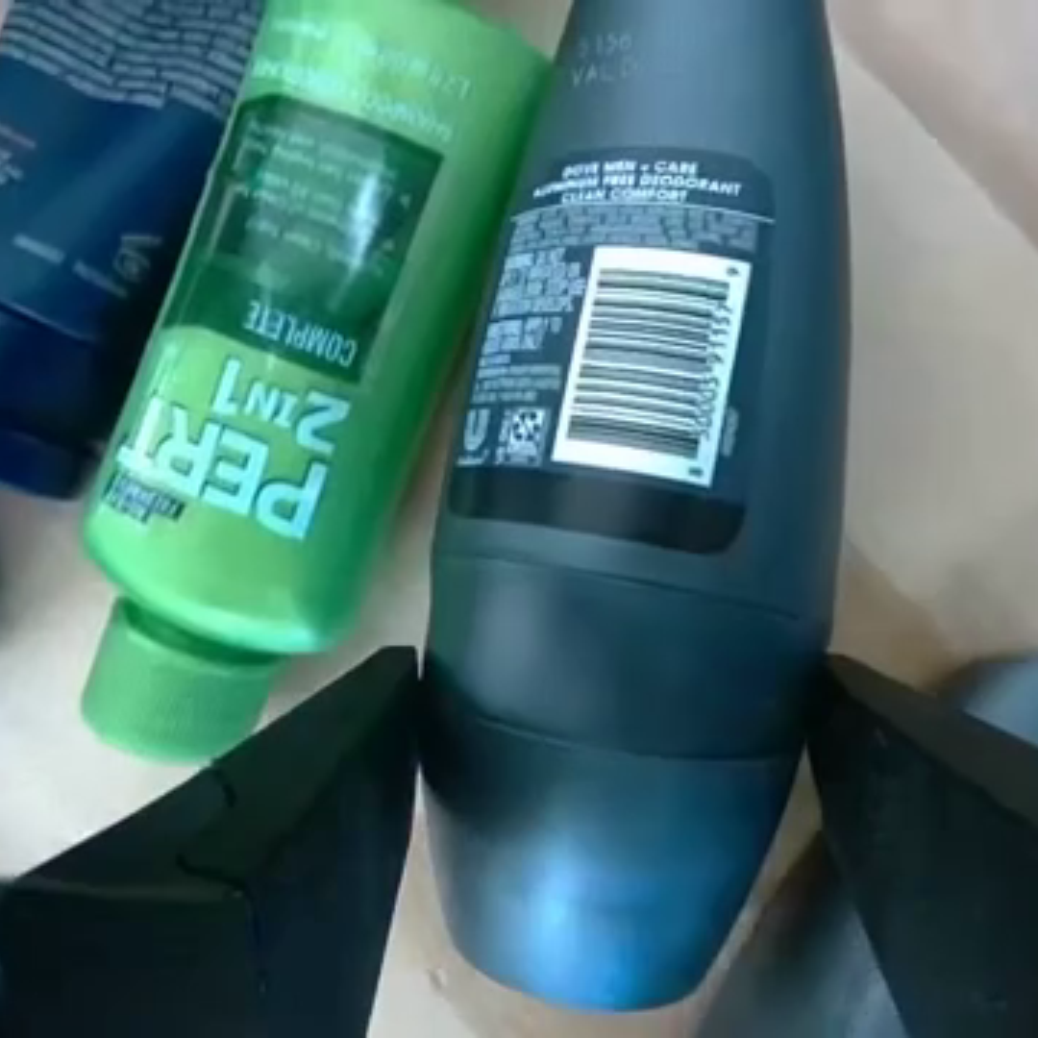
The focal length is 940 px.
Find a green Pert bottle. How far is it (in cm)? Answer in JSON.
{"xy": [307, 376], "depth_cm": 10.4}
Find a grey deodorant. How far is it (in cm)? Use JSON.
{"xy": [627, 344], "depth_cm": 9.0}
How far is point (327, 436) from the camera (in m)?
0.105
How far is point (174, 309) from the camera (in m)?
0.108
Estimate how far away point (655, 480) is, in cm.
8.9
